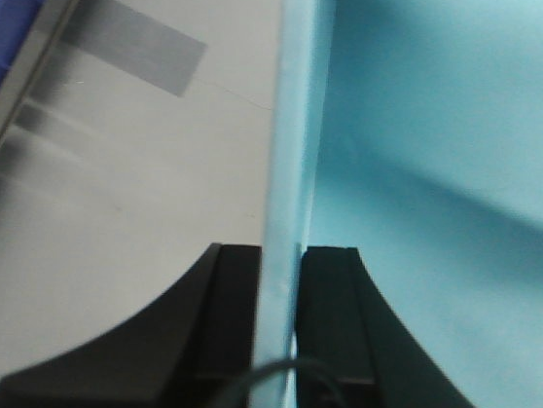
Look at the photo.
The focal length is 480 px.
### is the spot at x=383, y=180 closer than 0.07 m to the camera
No

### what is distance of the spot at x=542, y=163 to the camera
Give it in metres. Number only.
0.165

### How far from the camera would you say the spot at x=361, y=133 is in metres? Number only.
0.172

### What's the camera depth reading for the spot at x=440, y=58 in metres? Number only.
0.164

